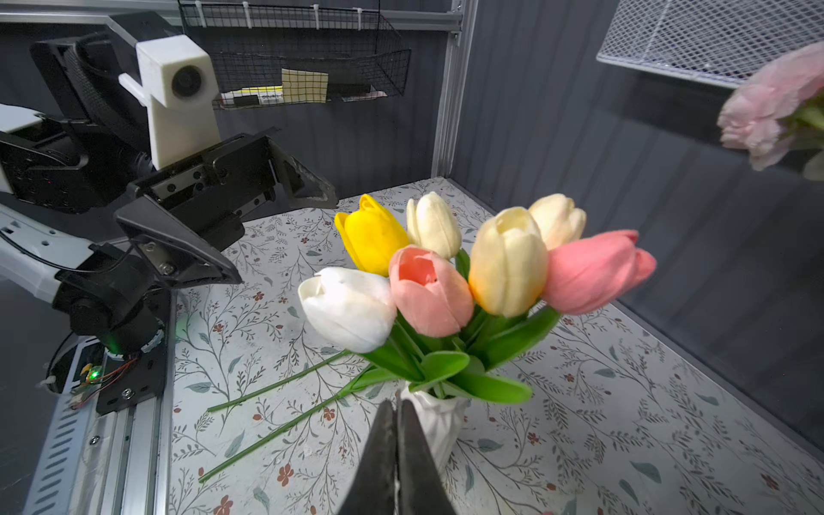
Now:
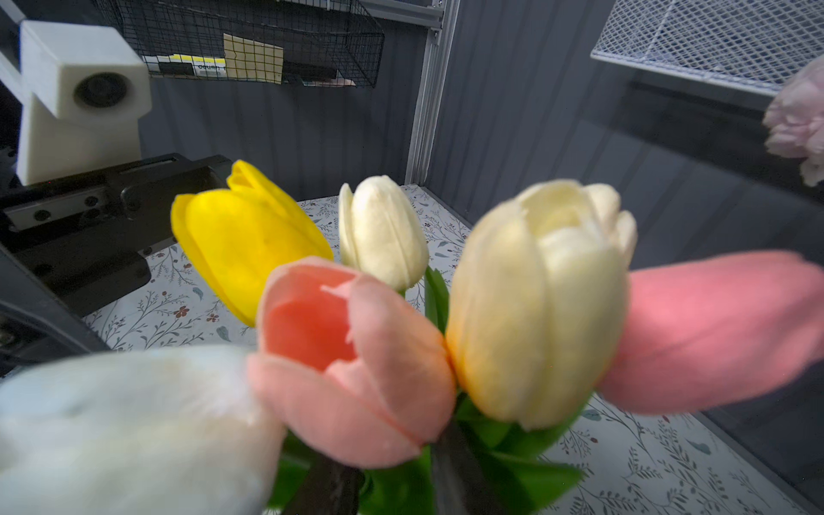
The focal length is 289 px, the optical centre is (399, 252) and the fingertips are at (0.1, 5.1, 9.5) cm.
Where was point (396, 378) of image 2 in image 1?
[450, 289]
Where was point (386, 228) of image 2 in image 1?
[437, 224]
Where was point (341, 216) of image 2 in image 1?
[409, 216]
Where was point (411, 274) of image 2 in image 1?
[451, 249]
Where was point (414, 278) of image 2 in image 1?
[453, 252]
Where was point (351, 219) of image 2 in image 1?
[415, 219]
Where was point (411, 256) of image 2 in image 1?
[451, 240]
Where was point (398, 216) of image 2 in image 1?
[443, 216]
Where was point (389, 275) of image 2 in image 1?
[439, 250]
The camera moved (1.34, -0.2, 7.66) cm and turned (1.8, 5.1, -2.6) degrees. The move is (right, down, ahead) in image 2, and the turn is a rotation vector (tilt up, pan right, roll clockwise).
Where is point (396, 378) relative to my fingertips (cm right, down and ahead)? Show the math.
In image 1: (450, 289)
Lens distortion: small
Corrected for the turn = (450, 289) rotated by (-1.8, -5.1, 2.6) degrees = (422, 299)
Disparity in y = 299 − 378 = -79 px
Pixels from centre = 299 − 252 = 47 px
Depth = (focal length × move down − pixels from centre × move ahead) ÷ disparity = (289 × (-0.2) − 47 × 7.66) ÷ (-79) = (-57.8 − 360.02) ÷ (-79) = -417.82 ÷ (-79) = 5.3 cm
Right of the camera ≈ 0.0 cm
Down from the camera ≈ 2.1 cm
Offset = (right, down, depth) − fingertips = (0.0, 2.1, 5.3) − (0.1, 5.1, 9.5) = (-0.1, -3.0, -4.2) cm
Between the fingers? no
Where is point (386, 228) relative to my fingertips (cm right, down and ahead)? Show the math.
In image 1: (437, 224)
Lens distortion: small
Corrected for the turn = (437, 224) rotated by (-1.8, -5.1, 2.6) degrees = (412, 234)
Disparity in x = 412 − 386 = 26 px
Pixels from centre = 412 − 399 = 13 px
Depth = (focal length × move right − pixels from centre × move ahead) ÷ disparity = (289 × 1.34 − 13 × 7.66) ÷ 26 = (387.26 − 99.58) ÷ 26 = 287.68 ÷ 26 = 11.1 cm
Right of the camera = (x − centre x) × depth ÷ focal length = (386 − 399) × 11.1 ÷ 289 = -0.5 cm
Down from the camera = (y − centre y) × depth ÷ focal length = (228 − 252) × 11.1 ÷ 289 = -0.9 cm
Offset = (right, down, depth) − fingertips = (-0.5, -0.9, 11.1) − (0.1, 5.1, 9.5) = (-0.6, -6.0, 1.6) cm
Between the fingers? no
